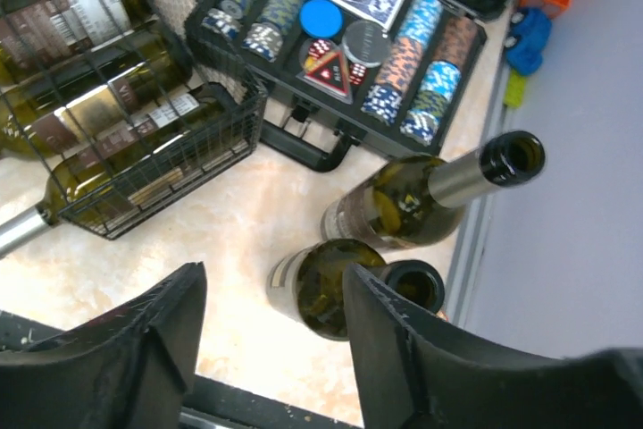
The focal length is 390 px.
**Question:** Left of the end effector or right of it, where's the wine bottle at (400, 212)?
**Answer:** For the wine bottle at (400, 212), it's right.

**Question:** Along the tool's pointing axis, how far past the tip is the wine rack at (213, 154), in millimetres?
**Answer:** Roughly 245 millimetres.

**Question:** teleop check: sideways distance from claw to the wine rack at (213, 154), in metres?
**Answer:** Roughly 0.069 metres left for the wine rack at (213, 154).

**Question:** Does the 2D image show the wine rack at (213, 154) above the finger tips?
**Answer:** Yes.

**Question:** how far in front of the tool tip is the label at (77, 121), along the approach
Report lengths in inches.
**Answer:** 9.5 inches forward.

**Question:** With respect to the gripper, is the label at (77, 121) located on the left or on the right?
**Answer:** Confirmed: left.

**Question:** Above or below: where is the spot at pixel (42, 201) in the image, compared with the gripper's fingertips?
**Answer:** The spot at pixel (42, 201) appears above the gripper's fingertips in the image.

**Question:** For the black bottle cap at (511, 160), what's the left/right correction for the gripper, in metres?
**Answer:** Should be 0.122 metres right.

